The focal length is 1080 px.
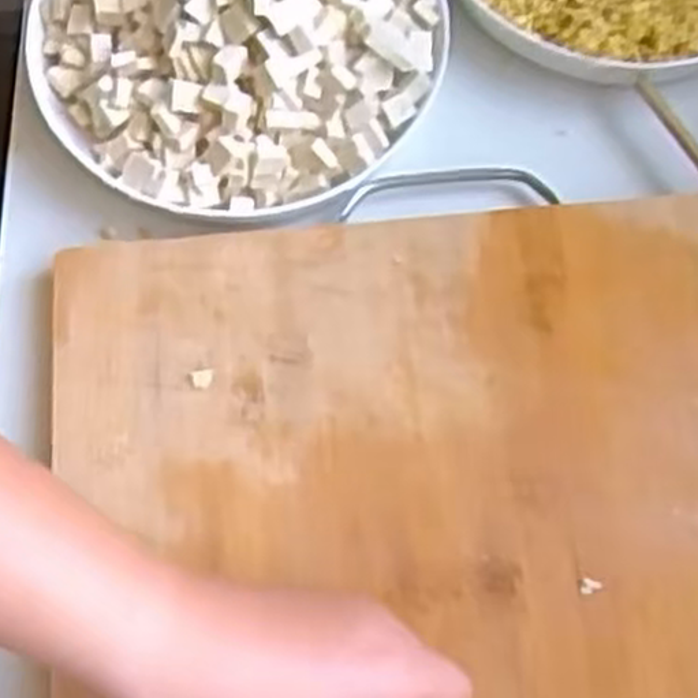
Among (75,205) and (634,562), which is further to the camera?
(75,205)

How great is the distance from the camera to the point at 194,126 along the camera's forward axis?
1.612ft

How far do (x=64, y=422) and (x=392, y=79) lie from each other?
0.216 m

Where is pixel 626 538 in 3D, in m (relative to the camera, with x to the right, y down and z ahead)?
(0.115, 0.079, 0.455)

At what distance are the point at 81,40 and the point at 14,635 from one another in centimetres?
29.6

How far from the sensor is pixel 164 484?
0.465 m

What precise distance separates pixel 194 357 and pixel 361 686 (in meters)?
0.175

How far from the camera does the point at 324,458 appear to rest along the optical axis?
46.5cm

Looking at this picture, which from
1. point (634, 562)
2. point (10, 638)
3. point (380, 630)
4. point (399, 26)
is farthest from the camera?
point (399, 26)

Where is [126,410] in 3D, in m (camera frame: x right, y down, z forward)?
(-0.098, 0.027, 0.474)

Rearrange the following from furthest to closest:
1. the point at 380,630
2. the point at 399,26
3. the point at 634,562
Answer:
the point at 399,26, the point at 634,562, the point at 380,630

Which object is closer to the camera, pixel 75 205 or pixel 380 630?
pixel 380 630

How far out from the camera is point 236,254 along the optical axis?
0.494 meters

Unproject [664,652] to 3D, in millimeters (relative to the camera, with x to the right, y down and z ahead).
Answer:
(125, 120, 437)

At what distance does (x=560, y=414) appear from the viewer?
0.472 m

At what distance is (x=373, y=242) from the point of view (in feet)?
1.626

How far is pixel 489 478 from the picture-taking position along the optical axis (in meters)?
0.462

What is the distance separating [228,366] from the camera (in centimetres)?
47.9

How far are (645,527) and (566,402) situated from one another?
0.202 ft

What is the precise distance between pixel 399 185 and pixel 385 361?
0.306 ft

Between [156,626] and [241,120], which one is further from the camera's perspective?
[241,120]

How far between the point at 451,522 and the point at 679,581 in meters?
0.095

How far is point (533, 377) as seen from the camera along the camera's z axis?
1.560ft
